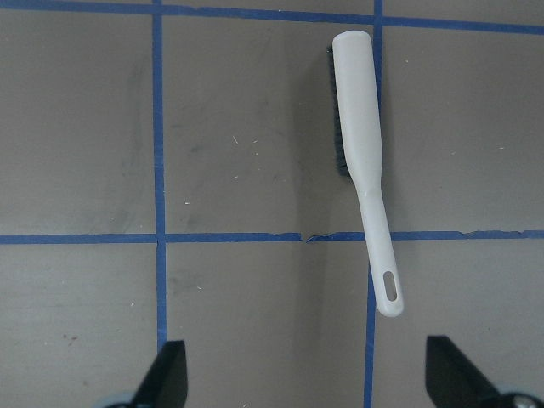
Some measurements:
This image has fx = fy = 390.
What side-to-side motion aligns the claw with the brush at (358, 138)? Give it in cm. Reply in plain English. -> From here, 6.8 cm to the right.
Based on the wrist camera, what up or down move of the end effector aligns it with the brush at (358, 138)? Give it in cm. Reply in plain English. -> It's 9.9 cm up.
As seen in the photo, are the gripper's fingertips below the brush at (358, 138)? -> Yes.
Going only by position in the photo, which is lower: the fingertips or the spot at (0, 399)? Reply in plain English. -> The spot at (0, 399) is lower in the photo.
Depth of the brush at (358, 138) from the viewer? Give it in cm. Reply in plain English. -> It's 38.4 cm away.
